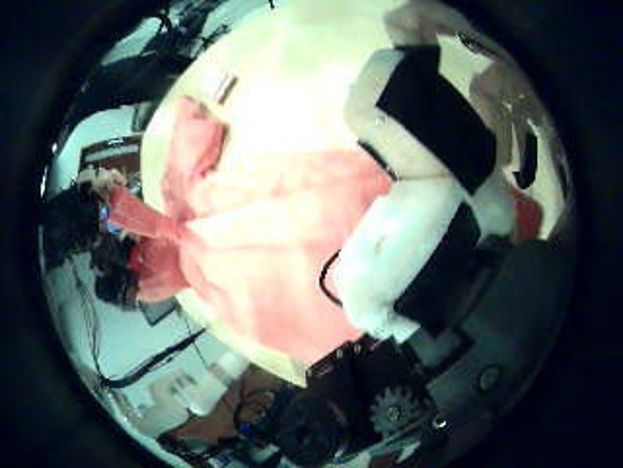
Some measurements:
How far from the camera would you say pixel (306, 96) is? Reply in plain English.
8.8cm.
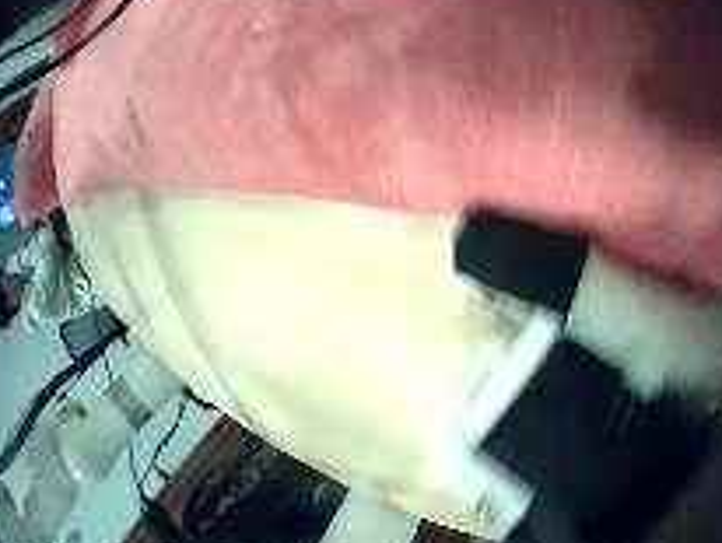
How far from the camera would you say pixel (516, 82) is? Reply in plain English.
3.9cm.
